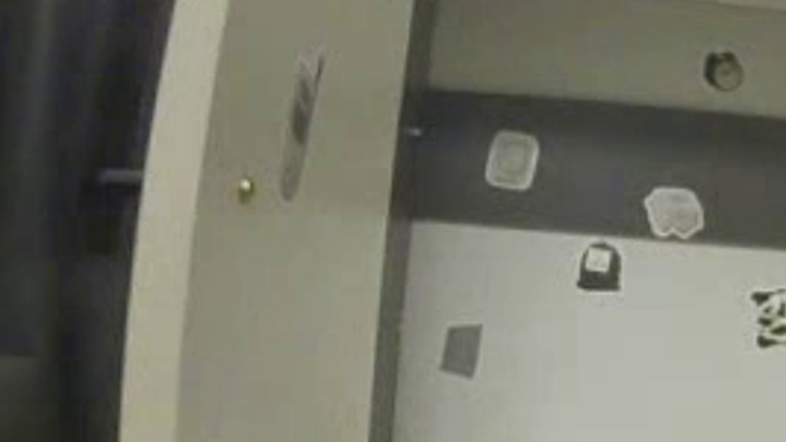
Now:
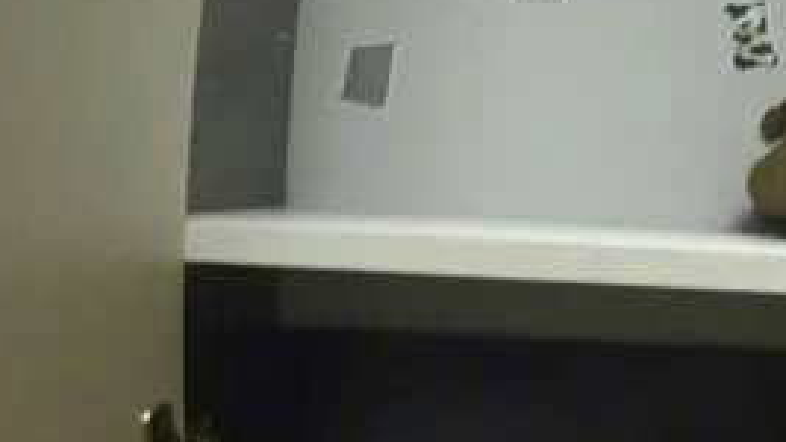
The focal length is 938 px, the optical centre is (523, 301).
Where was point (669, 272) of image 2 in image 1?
out of view
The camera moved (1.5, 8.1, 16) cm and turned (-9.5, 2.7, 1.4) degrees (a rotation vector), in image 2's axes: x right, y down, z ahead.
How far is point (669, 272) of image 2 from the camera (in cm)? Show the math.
Match in image 1: out of view, so can't triangulate
Depth ≈ 31.8 cm
